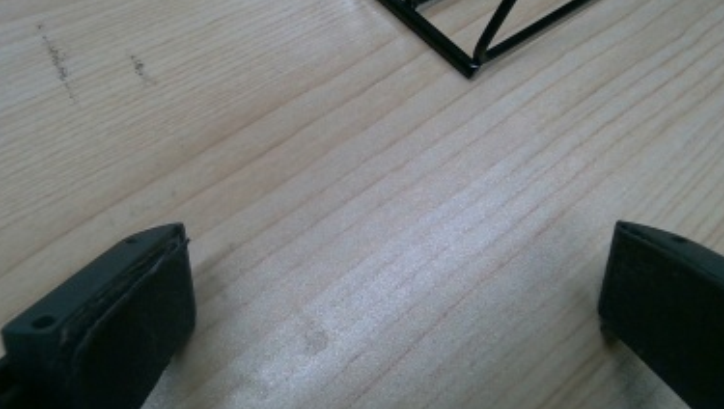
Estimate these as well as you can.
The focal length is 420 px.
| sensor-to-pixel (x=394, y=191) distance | 113 millimetres |
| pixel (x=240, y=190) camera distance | 113 millimetres |
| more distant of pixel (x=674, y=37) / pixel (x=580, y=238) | pixel (x=674, y=37) |
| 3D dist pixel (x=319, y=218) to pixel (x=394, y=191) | 21 millimetres |
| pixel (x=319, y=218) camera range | 109 millimetres |
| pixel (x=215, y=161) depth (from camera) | 117 millimetres |
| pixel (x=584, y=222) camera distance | 110 millimetres |
